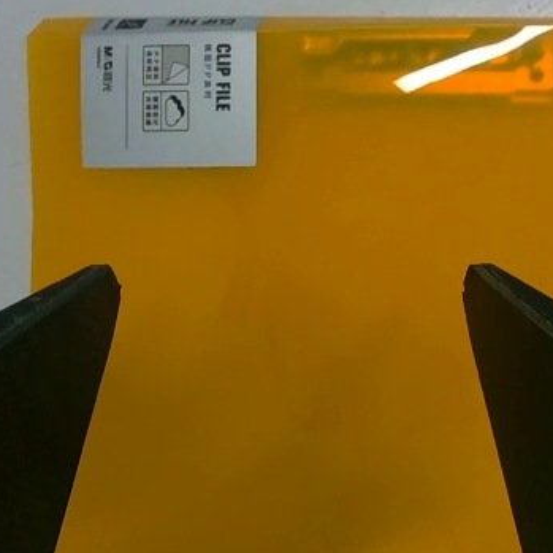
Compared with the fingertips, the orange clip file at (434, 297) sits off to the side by 53 millimetres to the right.
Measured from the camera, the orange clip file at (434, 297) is 238 millimetres away.
